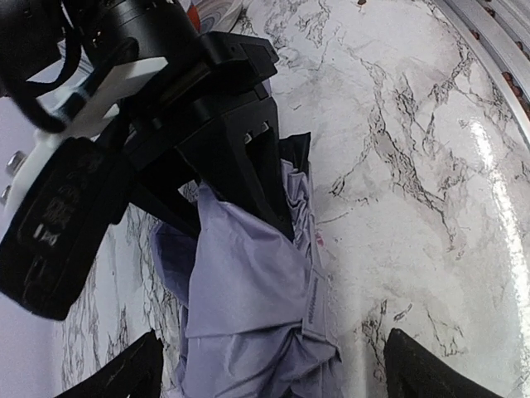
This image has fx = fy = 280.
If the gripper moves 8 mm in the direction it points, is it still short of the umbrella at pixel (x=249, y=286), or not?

Yes.

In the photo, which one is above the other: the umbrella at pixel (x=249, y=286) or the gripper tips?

The umbrella at pixel (x=249, y=286).

